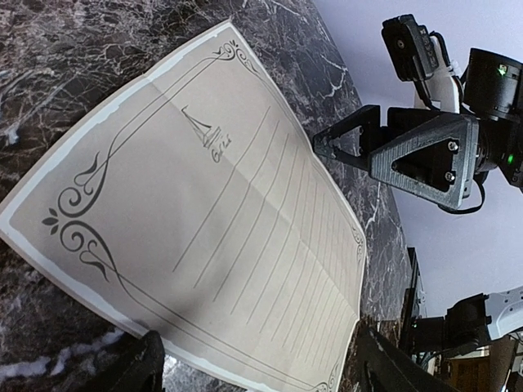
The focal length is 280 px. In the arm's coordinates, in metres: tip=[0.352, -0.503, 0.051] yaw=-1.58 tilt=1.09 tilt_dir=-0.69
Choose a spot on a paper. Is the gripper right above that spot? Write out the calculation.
Paper: pixel (185, 212)
Going straight down, the gripper lands at: (203, 336)
Error right in the image ≈ -0.012 m
Error up in the image ≈ 0.055 m
Image right, in the arm's axes = (cos(yaw), sin(yaw)) = (cos(-1.58), sin(-1.58)) = (-0.009, -1.000)
Image up, in the arm's axes = (-sin(yaw), cos(yaw)) = (1.000, -0.009)
Move = error right × image right + error up × image up = -0.012 × (-0.009, -1.000) + 0.055 × (1.000, -0.009) = (0.055, 0.012) m
Target = tip + move = (0.352, -0.503) + (0.055, 0.012) = (0.407, -0.491) m
Length of the move = √(0.055² + 0.012²) = 0.056 m
Lined up (within 0.02 m)? 0.056 ≥ 0.02, so no
